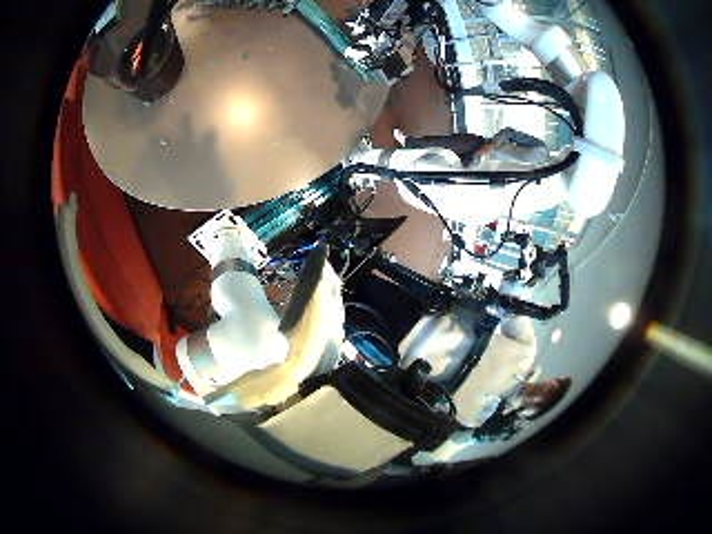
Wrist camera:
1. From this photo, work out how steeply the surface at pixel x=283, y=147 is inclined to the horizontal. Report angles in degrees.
0
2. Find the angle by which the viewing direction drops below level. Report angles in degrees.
34
